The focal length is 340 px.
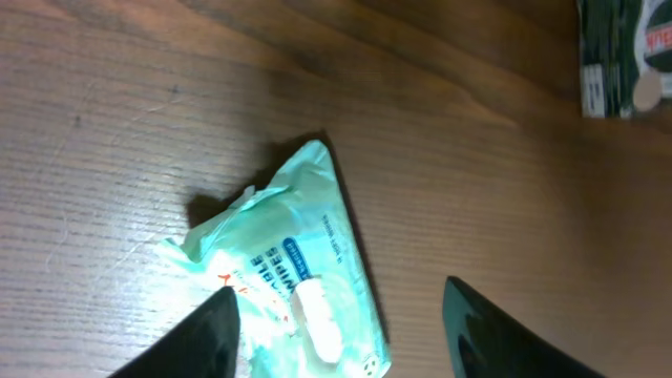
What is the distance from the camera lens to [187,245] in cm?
13.1

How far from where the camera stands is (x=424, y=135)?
163mm

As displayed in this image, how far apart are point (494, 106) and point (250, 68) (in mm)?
117

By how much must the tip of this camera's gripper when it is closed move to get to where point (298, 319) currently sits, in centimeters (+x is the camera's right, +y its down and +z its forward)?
(-1.3, 1.6, 3.7)

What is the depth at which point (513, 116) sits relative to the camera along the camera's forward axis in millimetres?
171

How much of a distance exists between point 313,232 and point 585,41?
161 millimetres

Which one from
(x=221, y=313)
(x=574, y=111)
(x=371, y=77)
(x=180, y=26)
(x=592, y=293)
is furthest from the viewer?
(x=592, y=293)

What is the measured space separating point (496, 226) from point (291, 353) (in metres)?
0.123

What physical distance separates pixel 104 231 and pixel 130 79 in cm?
6.4

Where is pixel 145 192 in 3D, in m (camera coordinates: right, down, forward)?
(-0.079, 0.002, 0.142)

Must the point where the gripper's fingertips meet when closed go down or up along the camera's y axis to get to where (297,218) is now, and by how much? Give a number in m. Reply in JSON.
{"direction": "up", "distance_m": 0.023}

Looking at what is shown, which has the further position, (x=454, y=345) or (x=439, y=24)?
(x=439, y=24)

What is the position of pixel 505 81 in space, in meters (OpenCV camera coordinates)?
(0.084, -0.052, 0.166)

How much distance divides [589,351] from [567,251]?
0.078m

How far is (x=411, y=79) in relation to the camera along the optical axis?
0.156m

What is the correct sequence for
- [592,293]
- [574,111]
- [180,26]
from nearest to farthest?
[180,26] → [574,111] → [592,293]

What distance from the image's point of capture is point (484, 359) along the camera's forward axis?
0.065 meters

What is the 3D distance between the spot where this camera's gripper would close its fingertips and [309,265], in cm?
3.7

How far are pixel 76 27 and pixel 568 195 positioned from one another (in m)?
0.244

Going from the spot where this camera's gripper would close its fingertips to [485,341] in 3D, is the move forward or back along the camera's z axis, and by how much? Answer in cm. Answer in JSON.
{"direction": "back", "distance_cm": 3.1}

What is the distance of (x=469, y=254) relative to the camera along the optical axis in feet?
0.601

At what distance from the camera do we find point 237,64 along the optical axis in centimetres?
13.9

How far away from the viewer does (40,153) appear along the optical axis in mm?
131

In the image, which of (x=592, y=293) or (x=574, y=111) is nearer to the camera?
(x=574, y=111)

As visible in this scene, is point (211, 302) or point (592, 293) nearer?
point (211, 302)

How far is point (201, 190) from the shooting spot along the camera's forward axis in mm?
147

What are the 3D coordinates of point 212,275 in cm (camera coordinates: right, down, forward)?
(-4.5, 3.3, 12.6)
